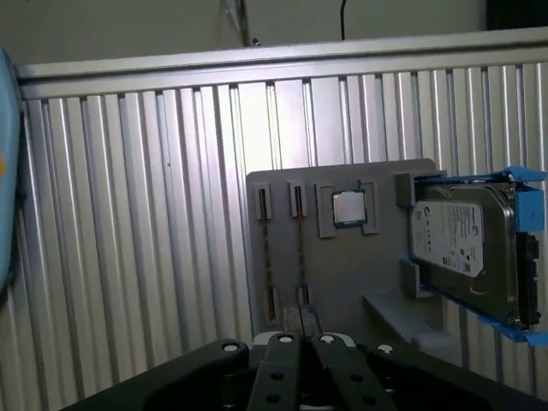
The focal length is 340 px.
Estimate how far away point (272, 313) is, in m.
0.350
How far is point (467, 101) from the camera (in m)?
0.373
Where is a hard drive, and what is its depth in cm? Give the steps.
Pixel: (474, 257)
Edge pixels: (474, 182), (475, 311)
Apparent span = sqrt((475 - 474)**2 + (311 - 182)**2) = 129 px
True span ~ 10.1 cm
Distance from the camera = focal length * true span / apparent span = 340 * 10.1 / 129 = 26.6 cm
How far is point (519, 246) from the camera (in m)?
0.222
